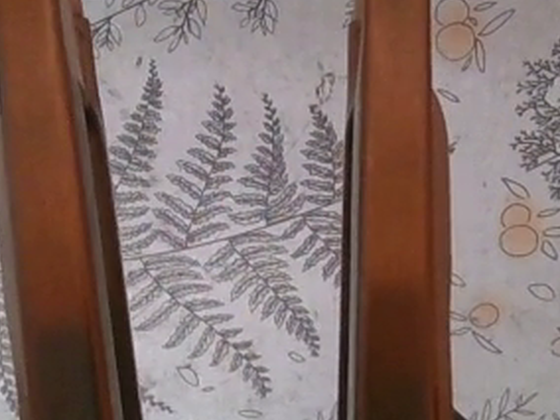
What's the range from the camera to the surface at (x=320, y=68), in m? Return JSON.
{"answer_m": 0.198}

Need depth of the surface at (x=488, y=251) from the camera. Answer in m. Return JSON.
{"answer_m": 0.220}

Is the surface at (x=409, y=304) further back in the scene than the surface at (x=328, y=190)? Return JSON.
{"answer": false}

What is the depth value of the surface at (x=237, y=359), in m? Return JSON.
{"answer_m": 0.223}

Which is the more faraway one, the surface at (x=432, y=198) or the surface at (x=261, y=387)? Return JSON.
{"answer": "surface at (x=261, y=387)"}

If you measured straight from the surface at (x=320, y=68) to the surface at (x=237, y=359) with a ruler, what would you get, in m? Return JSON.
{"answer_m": 0.087}

